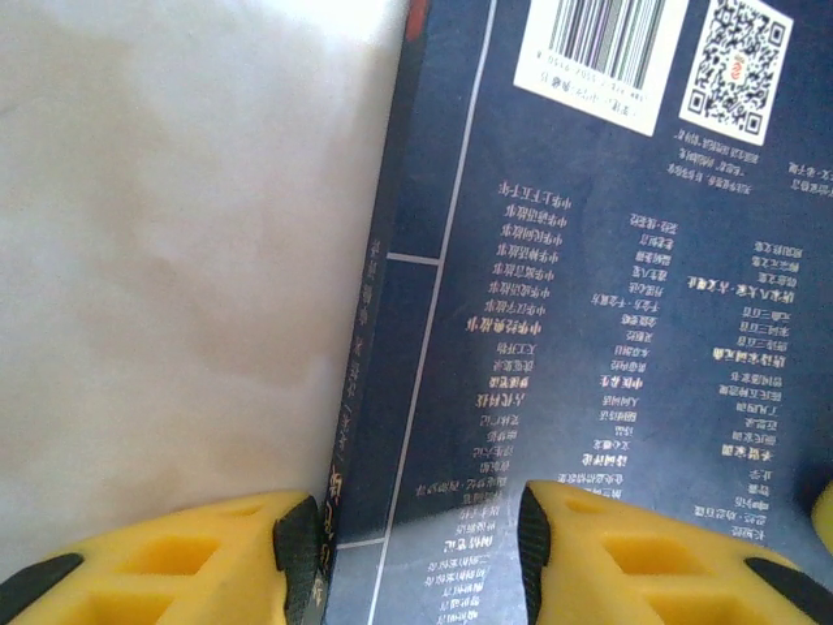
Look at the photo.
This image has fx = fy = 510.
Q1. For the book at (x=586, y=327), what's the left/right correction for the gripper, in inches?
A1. right 1.2 inches

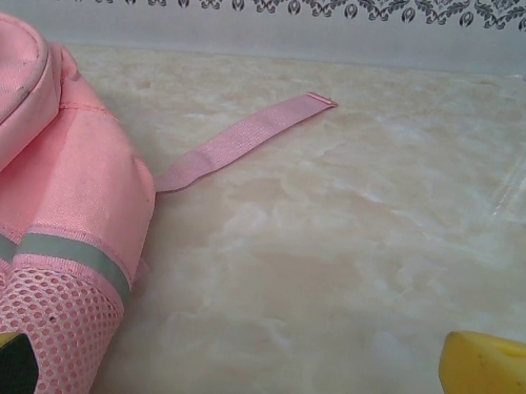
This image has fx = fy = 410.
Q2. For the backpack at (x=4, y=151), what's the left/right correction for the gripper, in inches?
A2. left 3.9 inches

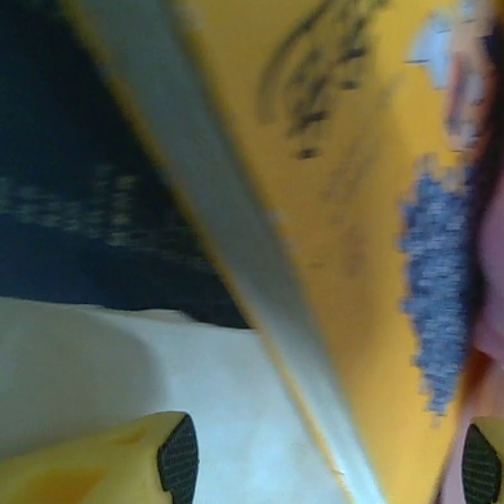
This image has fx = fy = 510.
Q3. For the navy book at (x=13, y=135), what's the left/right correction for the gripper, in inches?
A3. left 1.6 inches

